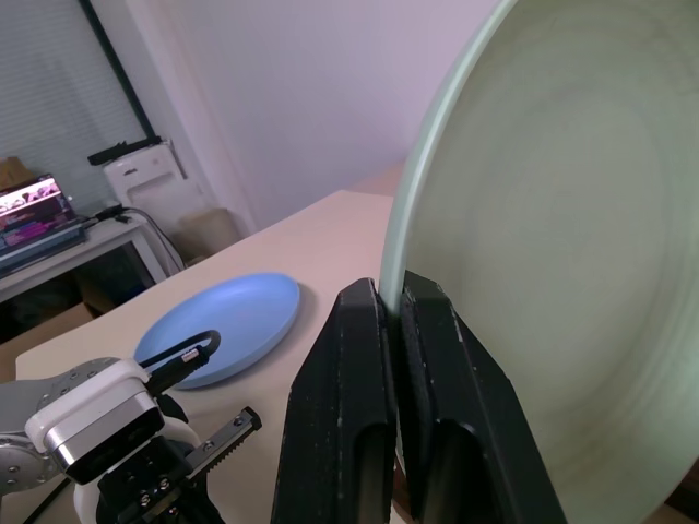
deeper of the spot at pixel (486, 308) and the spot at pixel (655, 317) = the spot at pixel (655, 317)
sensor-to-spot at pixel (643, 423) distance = 16cm
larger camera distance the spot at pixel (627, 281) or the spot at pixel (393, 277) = the spot at pixel (627, 281)
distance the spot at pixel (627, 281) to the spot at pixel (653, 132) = 5cm
